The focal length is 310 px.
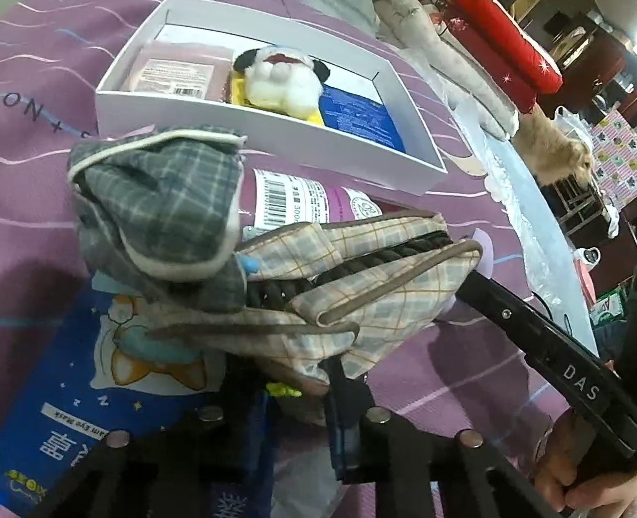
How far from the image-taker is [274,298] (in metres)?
0.09

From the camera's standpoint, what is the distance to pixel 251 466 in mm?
60

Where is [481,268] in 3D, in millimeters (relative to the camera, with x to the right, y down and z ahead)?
(100, 4, 170)

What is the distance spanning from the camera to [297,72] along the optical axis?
179 millimetres

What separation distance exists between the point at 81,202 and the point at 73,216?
38 mm

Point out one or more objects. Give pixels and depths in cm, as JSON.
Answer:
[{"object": "white box", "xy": [265, 124], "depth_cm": 17.6}, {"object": "grey plaid pouch", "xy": [160, 213], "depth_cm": 6.7}, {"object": "blue eye-mask packet", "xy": [59, 429], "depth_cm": 6.4}, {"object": "plush dog", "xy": [280, 78], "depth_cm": 17.4}, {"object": "beige plaid pouch", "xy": [361, 289], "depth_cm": 9.6}]

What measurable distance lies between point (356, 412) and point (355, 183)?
17.7cm

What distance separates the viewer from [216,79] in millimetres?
181

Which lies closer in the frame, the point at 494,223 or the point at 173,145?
the point at 173,145

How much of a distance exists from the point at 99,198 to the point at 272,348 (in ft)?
0.23

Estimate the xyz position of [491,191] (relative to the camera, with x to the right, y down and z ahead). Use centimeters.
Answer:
(23.0, -9.1, 35.7)

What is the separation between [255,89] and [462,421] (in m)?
0.24

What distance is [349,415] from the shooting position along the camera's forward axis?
78 mm

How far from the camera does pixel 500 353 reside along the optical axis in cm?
20.8

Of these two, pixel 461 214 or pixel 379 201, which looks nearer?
pixel 379 201

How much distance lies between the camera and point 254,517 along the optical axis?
74mm

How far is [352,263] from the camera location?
0.10 metres

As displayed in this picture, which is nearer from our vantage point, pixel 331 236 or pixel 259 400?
pixel 259 400
